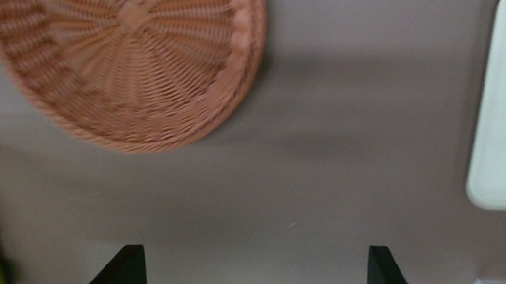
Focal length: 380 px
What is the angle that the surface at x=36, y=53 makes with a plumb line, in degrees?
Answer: 37
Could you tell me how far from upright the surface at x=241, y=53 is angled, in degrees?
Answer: 41
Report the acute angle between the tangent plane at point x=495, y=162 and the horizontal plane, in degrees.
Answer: 0
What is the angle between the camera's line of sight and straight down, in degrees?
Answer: 25
